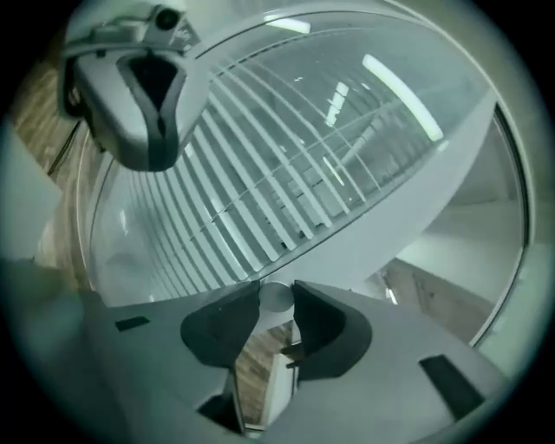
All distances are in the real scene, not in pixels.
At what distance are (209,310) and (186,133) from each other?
0.09 m

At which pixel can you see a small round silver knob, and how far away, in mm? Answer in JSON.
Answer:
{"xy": [276, 293], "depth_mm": 92}

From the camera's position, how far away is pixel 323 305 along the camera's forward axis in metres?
0.07

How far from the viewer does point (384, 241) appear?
0.10 metres

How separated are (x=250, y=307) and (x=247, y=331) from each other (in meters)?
0.02

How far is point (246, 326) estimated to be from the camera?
0.276 ft

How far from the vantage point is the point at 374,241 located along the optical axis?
0.10m

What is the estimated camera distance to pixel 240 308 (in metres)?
0.08

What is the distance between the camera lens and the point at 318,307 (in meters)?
0.07

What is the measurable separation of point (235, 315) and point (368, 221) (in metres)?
0.13

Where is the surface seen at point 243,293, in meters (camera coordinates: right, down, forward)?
(-0.024, 0.052, 0.082)

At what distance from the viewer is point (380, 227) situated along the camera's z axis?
0.346 feet

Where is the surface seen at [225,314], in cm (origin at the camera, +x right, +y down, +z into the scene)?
(-3.0, 5.4, 6.2)

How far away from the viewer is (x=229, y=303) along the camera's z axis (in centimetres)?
6.6
